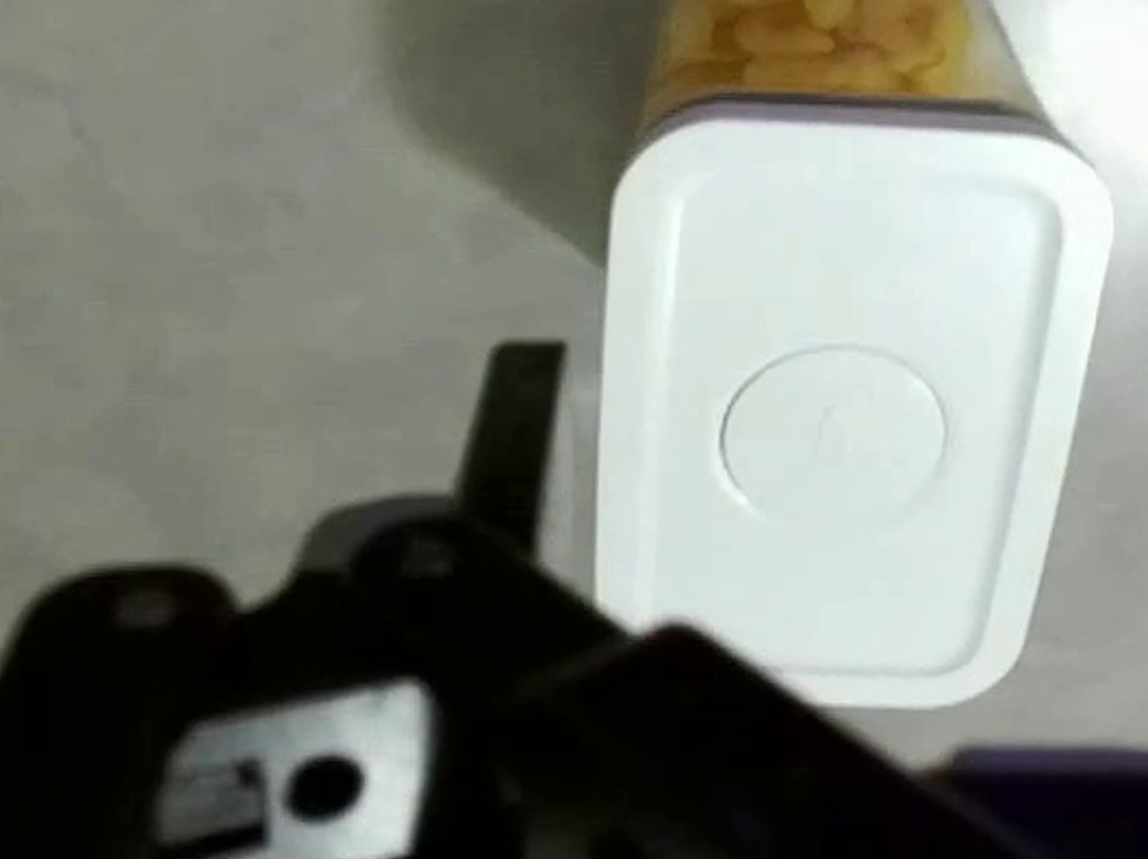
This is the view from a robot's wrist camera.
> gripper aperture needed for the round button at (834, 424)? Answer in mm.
50 mm
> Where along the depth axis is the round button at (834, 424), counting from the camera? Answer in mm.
356 mm
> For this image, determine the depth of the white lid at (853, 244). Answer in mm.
333 mm
